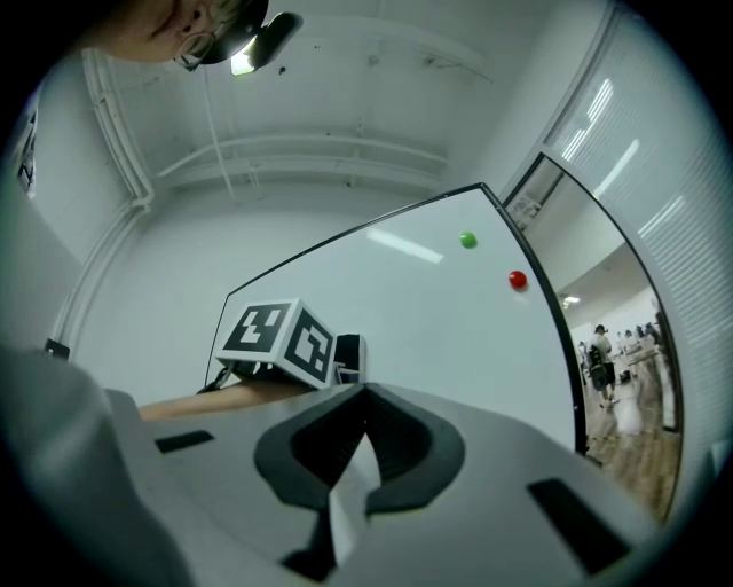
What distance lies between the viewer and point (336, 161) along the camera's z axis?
1.657 meters

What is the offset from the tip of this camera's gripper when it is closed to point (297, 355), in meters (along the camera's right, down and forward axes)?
(-0.047, -0.006, 0.015)

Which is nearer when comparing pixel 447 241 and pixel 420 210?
pixel 447 241

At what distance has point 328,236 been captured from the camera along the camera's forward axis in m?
1.601

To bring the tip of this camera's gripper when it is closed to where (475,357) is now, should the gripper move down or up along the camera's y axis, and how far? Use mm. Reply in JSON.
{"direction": "down", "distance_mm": 37}

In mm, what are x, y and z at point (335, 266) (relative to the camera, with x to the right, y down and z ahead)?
(-87, -72, 450)

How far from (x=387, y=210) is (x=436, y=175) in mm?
825

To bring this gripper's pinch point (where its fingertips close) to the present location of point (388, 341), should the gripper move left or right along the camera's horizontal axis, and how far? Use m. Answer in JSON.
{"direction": "right", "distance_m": 0.043}

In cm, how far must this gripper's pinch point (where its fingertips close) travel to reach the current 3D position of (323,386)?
5.0

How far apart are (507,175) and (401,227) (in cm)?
140.0

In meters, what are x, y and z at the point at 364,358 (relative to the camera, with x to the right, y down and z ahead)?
(-0.005, 0.111, 0.288)

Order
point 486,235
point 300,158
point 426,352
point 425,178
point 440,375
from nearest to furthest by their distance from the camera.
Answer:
1. point 440,375
2. point 426,352
3. point 486,235
4. point 300,158
5. point 425,178

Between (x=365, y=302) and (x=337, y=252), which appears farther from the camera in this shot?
(x=337, y=252)

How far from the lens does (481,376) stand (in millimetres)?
201

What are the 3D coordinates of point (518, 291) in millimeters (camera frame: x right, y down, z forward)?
(235, -3, 221)

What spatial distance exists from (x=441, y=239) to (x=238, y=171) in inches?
89.12

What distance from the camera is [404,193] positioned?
2254 mm

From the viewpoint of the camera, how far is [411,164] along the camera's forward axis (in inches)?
73.55

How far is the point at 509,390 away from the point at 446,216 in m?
0.353

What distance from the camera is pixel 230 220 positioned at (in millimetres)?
1462

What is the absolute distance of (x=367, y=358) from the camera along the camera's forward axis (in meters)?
0.294

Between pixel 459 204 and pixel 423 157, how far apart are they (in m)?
2.116

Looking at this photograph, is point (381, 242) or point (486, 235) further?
point (381, 242)

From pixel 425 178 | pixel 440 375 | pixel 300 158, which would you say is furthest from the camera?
pixel 425 178

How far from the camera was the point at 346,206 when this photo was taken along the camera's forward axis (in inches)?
74.29

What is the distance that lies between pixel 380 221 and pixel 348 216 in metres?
1.537

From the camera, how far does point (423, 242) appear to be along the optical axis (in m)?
0.351
